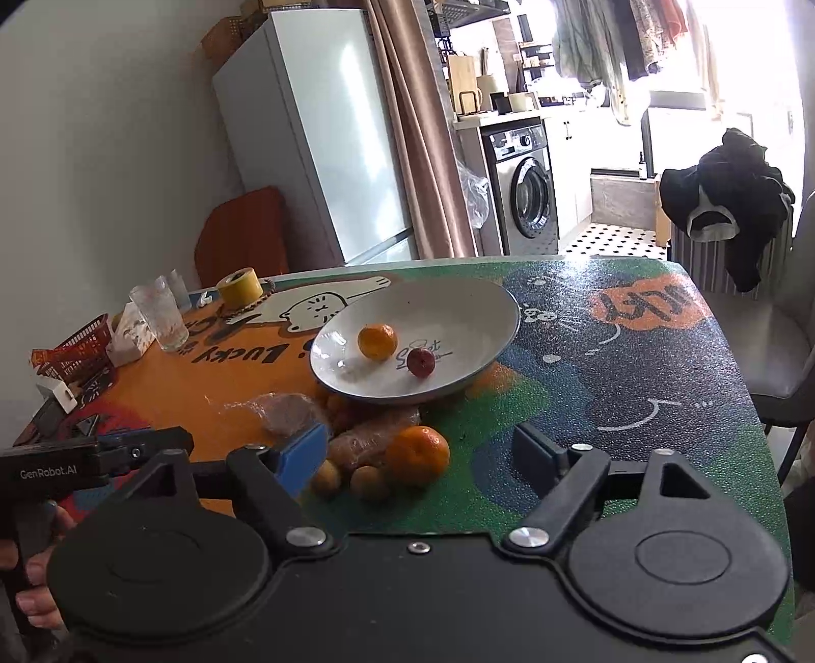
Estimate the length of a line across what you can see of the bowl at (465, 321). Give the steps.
True span ≈ 19.7 cm
Opposite edges: (310, 355), (518, 328)
Apparent span = √((518 − 310)² + (355 − 328)²) = 210 px
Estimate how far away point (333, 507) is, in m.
0.249
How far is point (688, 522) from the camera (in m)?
0.050
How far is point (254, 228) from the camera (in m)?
1.175
